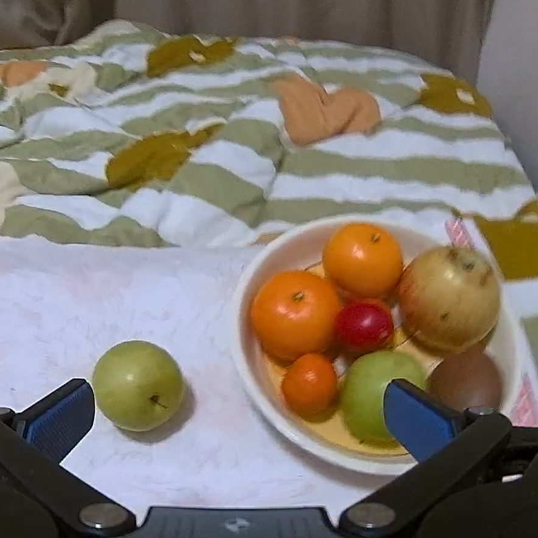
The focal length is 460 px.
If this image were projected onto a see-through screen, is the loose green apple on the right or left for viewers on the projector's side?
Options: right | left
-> left
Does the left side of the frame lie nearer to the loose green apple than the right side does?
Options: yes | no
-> yes
